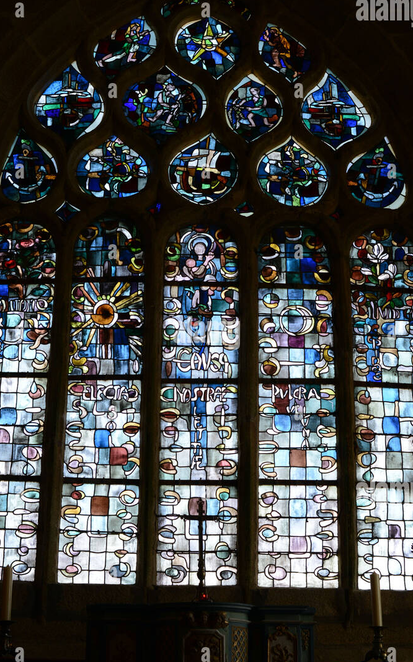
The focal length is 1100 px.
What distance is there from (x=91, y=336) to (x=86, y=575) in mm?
1851

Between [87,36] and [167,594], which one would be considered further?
[87,36]

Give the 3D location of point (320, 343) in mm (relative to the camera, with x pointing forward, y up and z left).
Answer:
(8478, -94, -883)

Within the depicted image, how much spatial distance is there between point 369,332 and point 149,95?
2800 mm

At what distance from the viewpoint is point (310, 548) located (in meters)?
7.78

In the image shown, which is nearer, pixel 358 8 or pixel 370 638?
pixel 370 638

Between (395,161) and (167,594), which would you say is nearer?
(167,594)

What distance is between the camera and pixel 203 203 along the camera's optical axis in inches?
351

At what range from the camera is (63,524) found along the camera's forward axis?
783 centimetres

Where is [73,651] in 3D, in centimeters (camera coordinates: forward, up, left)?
(728, -214, 89)

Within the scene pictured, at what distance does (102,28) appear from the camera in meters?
9.45

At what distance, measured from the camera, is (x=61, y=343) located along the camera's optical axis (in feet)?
27.3

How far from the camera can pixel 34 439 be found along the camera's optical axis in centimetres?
809

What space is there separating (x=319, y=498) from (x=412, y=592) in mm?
923

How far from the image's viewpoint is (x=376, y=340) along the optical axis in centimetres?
851

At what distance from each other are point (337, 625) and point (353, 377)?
1.87 meters

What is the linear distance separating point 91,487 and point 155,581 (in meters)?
0.84

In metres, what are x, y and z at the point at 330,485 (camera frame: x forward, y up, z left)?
(7.98, -1.13, -0.90)

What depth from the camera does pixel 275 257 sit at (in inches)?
346

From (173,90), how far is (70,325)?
235 cm

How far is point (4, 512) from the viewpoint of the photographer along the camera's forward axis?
25.8ft
